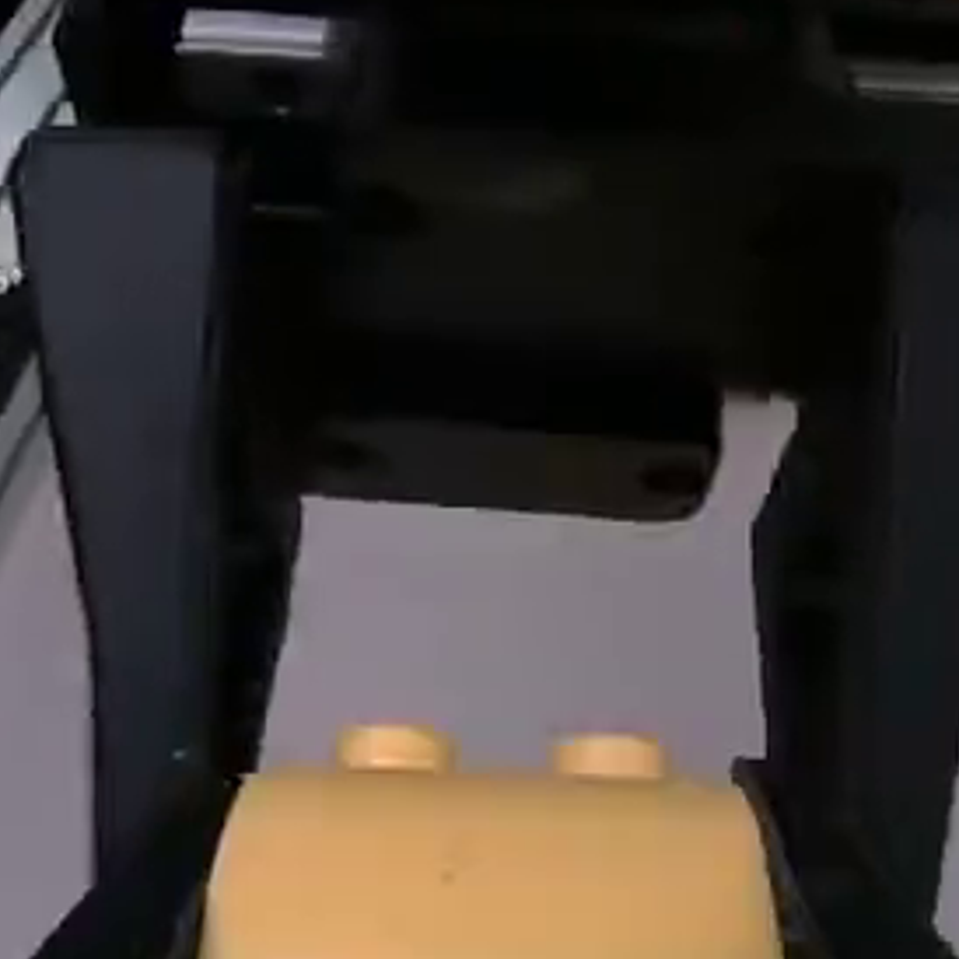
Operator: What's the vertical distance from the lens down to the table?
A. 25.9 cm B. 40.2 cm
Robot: B
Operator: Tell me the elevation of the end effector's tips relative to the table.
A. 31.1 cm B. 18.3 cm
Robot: A
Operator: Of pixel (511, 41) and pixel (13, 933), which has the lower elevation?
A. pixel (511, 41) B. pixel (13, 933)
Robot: B
